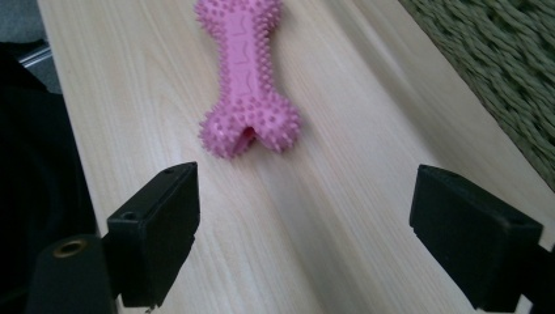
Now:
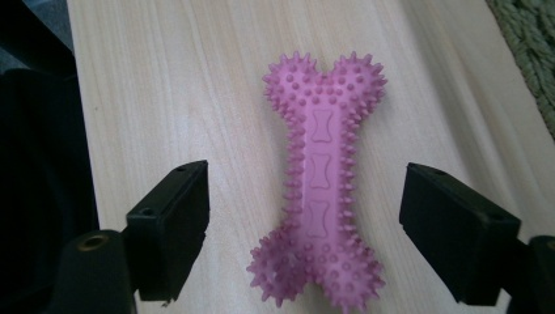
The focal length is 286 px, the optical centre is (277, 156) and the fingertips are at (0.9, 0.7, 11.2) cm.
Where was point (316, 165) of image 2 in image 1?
[236, 49]
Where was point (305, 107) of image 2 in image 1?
[224, 17]
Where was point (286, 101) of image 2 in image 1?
[210, 16]
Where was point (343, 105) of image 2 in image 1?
[251, 9]
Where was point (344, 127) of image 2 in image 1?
[255, 24]
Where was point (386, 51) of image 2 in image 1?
out of view
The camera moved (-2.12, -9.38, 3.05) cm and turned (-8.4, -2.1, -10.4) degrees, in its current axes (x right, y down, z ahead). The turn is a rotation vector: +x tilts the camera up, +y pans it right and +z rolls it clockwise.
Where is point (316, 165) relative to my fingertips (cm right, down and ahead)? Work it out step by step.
Match in image 1: (236, 49)
Lens distortion: small
With the camera's turn undone = (236, 49) rotated by (8.4, 2.1, 10.4) degrees = (269, -7)
Shift in y = -7 − 165 = -172 px
Pixels from centre = -7 − 156 = -163 px
Depth = (focal length × move down − pixels from centre × move ahead) / shift = (286 × (-9.38) − (-163) × 3.05) / (-172) = (-2682.68 − (-497.15)) / (-172) = -2185.53 / (-172) = 12.7 cm
Right of the camera = (x − centre x) × depth / focal length = (316 − 277) × 12.7 / 286 = 1.7 cm
Down from the camera = (y − centre y) × depth / focal length = (165 − 156) × 12.7 / 286 = 0.4 cm
Offset = (right, down, depth) − fingertips = (1.7, 0.4, 12.7) − (0.9, 0.7, 11.2) = (0.8, -0.3, 1.5) cm
If I closed now, would that point be between the fingertips? maybe
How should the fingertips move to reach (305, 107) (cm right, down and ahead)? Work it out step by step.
Match in image 1: (224, 17)
Lens distortion: small
With the camera's turn undone = (224, 17) rotated by (8.4, 2.1, 10.4) degrees = (263, -45)
Shift in y = -45 − 107 = -152 px
Pixels from centre = -45 − 156 = -201 px
Depth = (focal length × move down − pixels from centre × move ahead) / shift = (286 × (-9.38) − (-201) × 3.05) / (-152) = (-2682.68 − (-613.05)) / (-152) = -2069.63 / (-152) = 13.6 cm
Right of the camera = (x − centre x) × depth / focal length = (305 − 277) × 13.6 / 286 = 1.3 cm
Down from the camera = (y − centre y) × depth / focal length = (107 − 156) × 13.6 / 286 = -2.3 cm
Offset = (right, down, depth) − fingertips = (1.3, -2.3, 13.6) − (0.9, 0.7, 11.2) = (0.4, -3.0, 2.4) cm
If I closed now, would that point be between the fingertips? no
